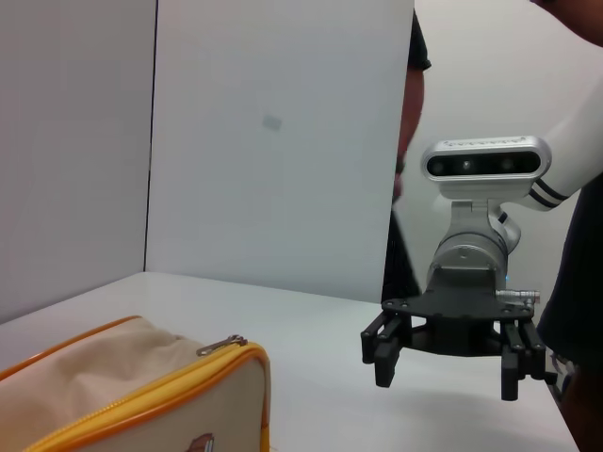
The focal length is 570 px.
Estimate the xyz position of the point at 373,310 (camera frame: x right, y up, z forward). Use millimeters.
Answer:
(121, -126, 884)

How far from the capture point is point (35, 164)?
28.33 inches

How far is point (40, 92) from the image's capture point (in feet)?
2.340

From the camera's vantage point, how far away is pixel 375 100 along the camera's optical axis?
36.45 inches

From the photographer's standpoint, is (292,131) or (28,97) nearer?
(28,97)

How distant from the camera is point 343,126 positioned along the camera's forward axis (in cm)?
94.0

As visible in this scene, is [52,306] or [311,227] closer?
[52,306]

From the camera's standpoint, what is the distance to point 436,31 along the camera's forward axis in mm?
1647

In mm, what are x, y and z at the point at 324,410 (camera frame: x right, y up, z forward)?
(27, -168, 533)

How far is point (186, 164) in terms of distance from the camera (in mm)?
999

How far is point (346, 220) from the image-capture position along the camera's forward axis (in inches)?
37.72

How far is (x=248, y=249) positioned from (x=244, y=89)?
0.888ft

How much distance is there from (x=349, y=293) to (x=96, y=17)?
1.871 feet

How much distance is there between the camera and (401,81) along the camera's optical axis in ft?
3.006

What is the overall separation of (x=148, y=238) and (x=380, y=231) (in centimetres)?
41.2

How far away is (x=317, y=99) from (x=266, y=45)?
12.3 cm
